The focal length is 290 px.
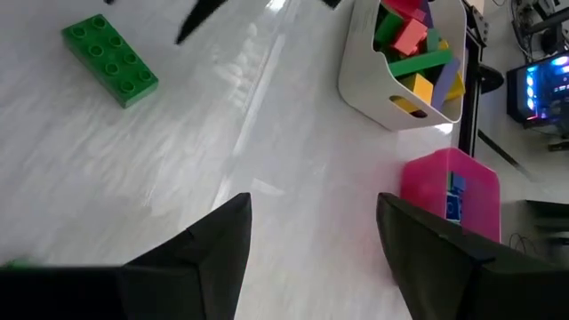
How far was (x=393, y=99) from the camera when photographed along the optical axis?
32.6 centimetres

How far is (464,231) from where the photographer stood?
0.240ft

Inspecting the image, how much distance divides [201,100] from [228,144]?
0.157ft

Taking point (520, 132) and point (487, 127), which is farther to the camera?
point (520, 132)

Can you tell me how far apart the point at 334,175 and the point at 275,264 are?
12.2cm

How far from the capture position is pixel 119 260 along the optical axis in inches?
8.50

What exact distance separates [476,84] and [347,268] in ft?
1.432

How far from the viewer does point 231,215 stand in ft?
0.277

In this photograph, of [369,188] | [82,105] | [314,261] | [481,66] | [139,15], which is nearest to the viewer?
[82,105]

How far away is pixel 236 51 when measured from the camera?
296mm

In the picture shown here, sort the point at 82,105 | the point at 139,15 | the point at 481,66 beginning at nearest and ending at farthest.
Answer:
the point at 82,105
the point at 139,15
the point at 481,66

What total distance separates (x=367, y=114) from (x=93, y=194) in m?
0.306

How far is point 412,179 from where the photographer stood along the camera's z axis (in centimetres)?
38.2

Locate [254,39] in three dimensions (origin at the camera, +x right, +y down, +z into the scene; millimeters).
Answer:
(-30, -129, 310)

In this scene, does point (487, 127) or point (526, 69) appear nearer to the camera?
point (487, 127)

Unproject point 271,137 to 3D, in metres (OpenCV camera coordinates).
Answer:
(-0.011, -0.023, 0.302)

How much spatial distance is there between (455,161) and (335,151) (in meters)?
0.168

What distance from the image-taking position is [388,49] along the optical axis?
0.323 metres

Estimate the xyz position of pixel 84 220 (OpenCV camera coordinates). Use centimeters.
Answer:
(-14.4, 4.5, 20.9)

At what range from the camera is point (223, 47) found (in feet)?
0.949

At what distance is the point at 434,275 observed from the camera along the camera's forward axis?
0.071m

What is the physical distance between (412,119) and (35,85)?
36.7 cm

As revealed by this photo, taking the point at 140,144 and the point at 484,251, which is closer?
the point at 484,251
